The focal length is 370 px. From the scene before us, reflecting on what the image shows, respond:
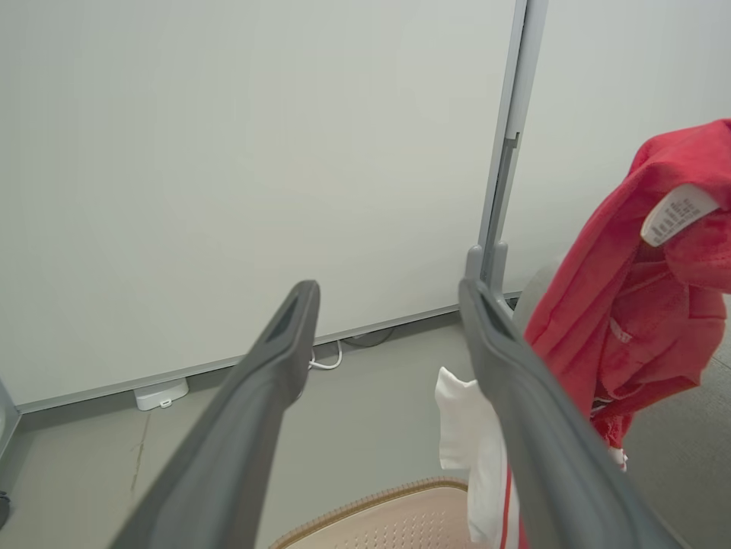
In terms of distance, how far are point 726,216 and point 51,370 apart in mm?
880

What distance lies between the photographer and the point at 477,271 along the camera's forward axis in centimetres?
90.7

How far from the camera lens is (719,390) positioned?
1.170ft

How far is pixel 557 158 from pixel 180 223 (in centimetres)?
81.5

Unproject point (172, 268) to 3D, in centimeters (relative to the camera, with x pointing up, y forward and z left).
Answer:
(1.2, 65.8, 32.7)

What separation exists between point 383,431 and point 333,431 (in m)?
0.095

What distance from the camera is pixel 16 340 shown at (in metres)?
0.622

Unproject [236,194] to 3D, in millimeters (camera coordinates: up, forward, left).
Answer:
(135, 637, 215)

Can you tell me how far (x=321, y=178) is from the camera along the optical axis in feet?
2.218

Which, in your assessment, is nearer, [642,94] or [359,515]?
[359,515]

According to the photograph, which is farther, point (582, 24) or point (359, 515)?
point (582, 24)

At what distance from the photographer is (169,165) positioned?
0.585 metres

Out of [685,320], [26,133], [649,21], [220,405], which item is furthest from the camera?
[649,21]

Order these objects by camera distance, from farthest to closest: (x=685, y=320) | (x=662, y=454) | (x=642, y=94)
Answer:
(x=642, y=94)
(x=662, y=454)
(x=685, y=320)

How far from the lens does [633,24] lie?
0.729 m

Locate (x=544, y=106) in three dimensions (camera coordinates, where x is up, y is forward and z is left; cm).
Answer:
(36.9, 76.3, -39.0)

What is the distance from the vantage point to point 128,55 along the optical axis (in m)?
0.507

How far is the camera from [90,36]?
1.590 feet

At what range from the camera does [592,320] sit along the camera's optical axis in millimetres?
177

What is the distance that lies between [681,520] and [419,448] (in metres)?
0.393

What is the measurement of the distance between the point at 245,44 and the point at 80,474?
2.424 ft

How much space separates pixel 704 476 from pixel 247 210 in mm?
726

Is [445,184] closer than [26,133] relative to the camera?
No
